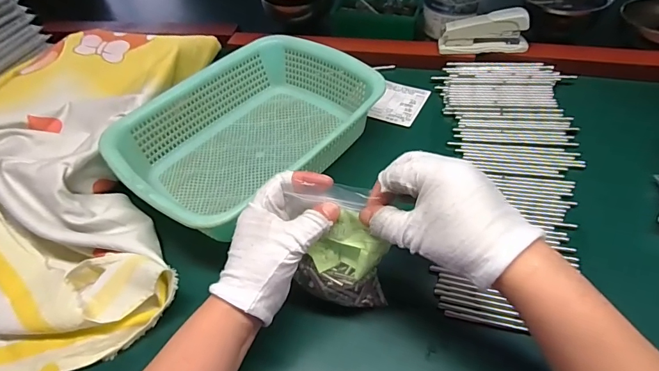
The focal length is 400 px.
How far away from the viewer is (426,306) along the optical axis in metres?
0.37

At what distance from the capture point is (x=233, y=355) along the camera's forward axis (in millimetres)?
306

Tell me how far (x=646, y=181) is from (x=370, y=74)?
33.3 centimetres

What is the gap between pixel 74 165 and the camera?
429 millimetres

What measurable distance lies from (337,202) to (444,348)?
158 mm

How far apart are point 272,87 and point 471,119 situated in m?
0.29

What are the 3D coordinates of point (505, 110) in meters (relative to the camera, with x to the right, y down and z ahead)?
(0.232, -0.098, 0.533)

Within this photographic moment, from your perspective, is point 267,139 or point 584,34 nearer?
point 267,139

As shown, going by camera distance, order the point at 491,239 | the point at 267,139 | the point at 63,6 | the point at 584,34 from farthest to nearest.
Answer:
the point at 63,6 > the point at 584,34 > the point at 267,139 > the point at 491,239

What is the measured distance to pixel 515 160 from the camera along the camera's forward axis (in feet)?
1.58

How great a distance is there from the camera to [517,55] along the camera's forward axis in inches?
23.28

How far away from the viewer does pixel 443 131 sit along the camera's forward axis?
53.1 cm

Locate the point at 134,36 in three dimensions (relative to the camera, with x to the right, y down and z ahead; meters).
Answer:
(-0.301, -0.229, 0.622)

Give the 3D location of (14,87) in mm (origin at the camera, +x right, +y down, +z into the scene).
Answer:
(-434, -135, 556)

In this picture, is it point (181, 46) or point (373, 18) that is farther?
point (373, 18)

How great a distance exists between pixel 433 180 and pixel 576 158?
0.30m

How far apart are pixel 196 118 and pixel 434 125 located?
0.32m

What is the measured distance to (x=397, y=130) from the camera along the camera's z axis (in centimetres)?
54.0

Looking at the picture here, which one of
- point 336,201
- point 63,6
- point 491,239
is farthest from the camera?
point 63,6

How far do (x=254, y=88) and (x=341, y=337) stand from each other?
37.5cm

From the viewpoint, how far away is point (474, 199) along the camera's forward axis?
27.1cm

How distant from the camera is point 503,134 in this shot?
0.51m
